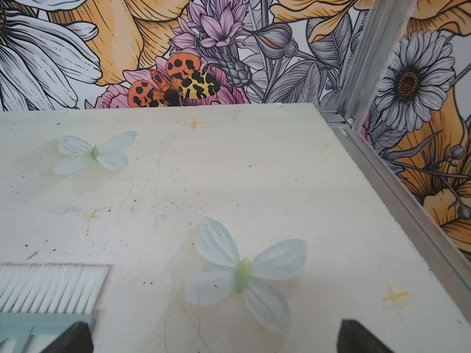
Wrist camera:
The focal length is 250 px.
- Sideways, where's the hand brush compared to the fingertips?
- left: 0.146 m
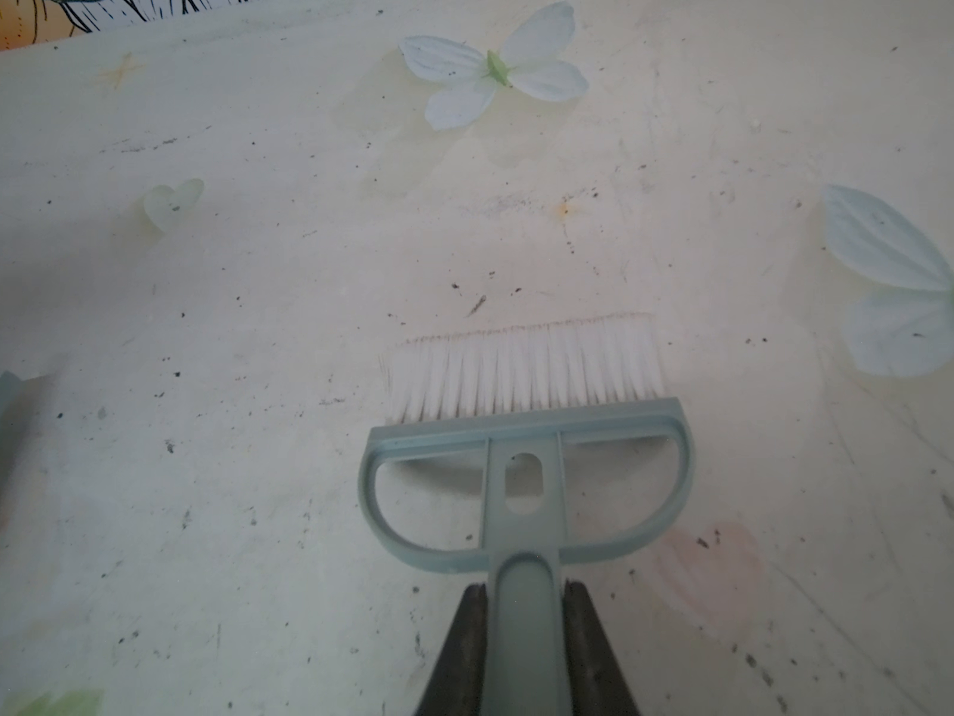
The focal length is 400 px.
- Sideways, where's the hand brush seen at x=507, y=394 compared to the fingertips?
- left: 0.005 m
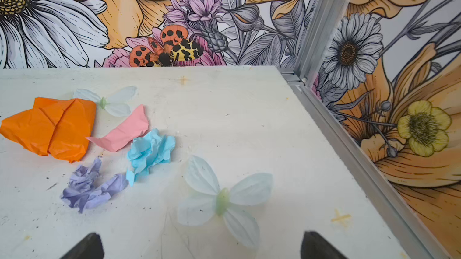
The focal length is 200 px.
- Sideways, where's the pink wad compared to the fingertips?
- left: 0.094 m
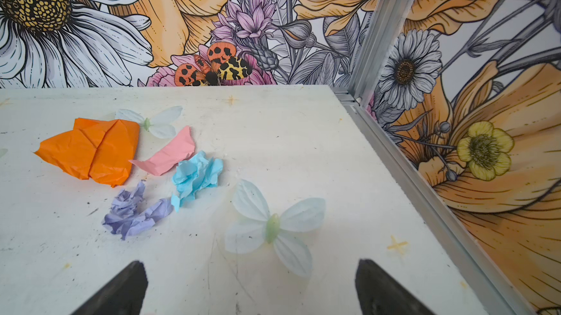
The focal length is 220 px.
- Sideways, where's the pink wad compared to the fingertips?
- left: 0.094 m
